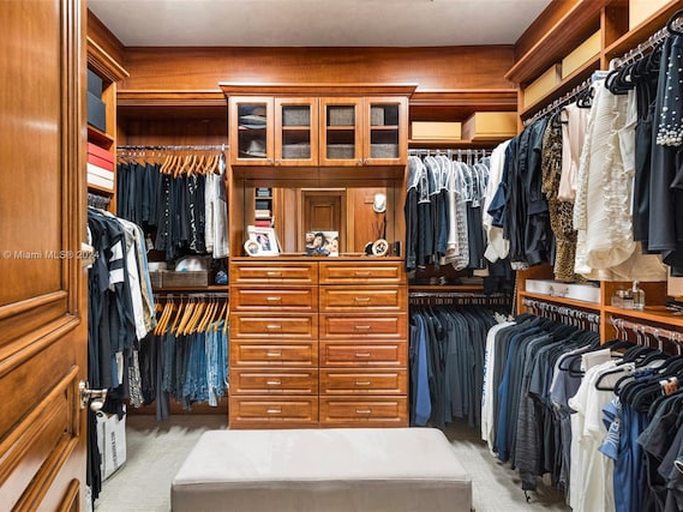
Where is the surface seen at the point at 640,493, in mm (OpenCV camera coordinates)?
(999, 795, 1351)

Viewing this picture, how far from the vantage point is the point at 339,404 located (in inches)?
106

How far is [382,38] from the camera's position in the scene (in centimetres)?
302

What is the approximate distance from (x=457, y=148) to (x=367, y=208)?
0.83 m

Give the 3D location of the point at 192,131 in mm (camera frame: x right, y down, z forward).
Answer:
(-1229, -1029, 3217)

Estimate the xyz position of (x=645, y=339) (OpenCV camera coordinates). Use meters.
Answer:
(1.33, 0.37, 1.78)

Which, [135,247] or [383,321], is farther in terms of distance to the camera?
[383,321]

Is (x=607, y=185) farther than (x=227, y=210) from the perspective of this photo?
No

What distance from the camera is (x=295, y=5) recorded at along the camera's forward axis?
261 cm

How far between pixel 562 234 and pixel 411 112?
1.67 metres

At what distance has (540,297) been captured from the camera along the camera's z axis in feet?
7.76

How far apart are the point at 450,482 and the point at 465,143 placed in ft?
7.45

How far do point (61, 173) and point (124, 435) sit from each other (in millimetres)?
2240

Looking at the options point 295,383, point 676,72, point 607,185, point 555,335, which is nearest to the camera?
point 676,72

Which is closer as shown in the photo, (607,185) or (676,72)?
(676,72)

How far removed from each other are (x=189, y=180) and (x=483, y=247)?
2115mm

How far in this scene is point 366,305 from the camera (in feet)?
8.98

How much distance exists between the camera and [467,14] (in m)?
2.76

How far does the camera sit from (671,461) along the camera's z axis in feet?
3.83

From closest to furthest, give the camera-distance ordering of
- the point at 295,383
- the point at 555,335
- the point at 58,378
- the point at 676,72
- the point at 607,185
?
the point at 58,378 → the point at 676,72 → the point at 607,185 → the point at 555,335 → the point at 295,383

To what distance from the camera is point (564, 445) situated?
1.79 metres

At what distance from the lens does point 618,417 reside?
142cm

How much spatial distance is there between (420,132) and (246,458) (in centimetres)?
241
